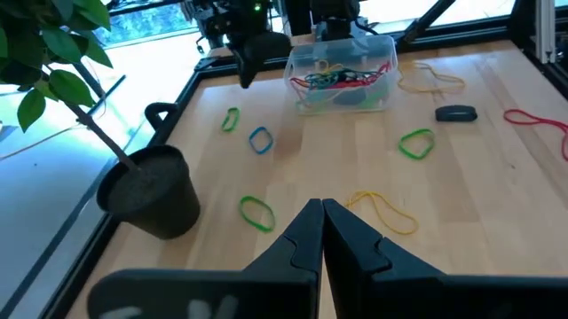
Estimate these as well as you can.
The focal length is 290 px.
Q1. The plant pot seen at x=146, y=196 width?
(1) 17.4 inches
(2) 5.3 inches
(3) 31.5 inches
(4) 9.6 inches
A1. (2)

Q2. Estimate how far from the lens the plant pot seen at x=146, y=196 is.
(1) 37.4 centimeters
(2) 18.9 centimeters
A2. (1)

